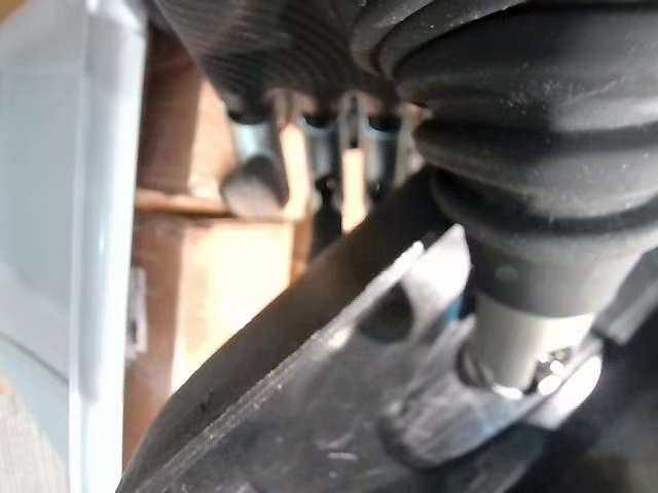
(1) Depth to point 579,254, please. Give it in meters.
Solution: 0.074 meters
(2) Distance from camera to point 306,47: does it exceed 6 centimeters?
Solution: yep
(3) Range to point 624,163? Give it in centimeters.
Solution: 6.0 centimeters
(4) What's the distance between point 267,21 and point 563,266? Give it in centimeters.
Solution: 10.6 centimeters
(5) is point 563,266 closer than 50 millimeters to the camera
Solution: nope
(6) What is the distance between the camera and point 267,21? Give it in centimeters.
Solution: 9.2 centimeters
